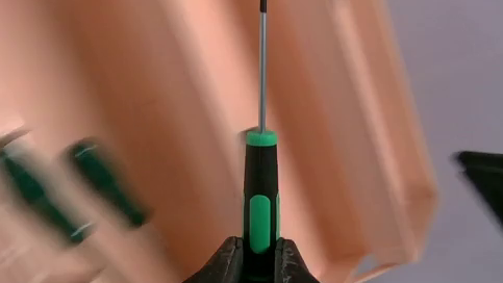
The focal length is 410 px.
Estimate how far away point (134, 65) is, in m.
0.364
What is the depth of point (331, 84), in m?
0.375
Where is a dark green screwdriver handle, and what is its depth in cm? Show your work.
Location: (90, 163)
Opposite edges: (76, 142), (135, 227)
Span in the image = √((135 − 76)² + (227 − 142)²) = 103 px
Actual span ≈ 9.6 cm
Depth = focal length × actual span ÷ span in the image = 410 × 9.6 ÷ 103 = 38.2 cm
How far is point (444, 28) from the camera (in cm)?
64.0
